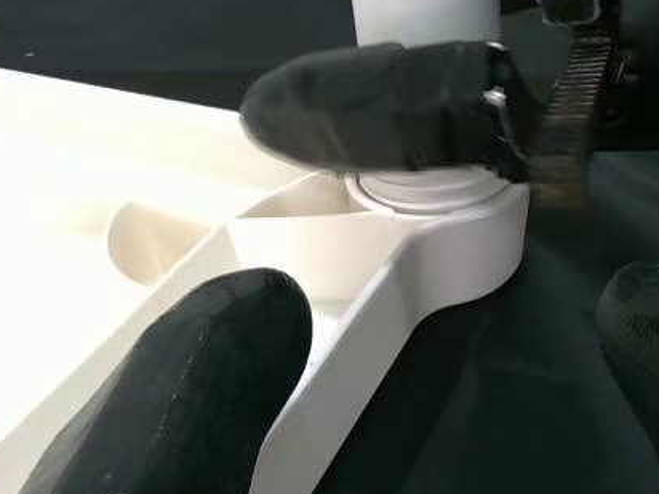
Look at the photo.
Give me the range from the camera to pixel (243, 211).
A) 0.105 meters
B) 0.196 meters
B
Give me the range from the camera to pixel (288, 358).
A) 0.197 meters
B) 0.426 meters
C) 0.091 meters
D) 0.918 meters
C
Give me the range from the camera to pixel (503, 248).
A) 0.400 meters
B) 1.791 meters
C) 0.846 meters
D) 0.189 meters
D
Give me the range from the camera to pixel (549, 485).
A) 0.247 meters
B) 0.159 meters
B
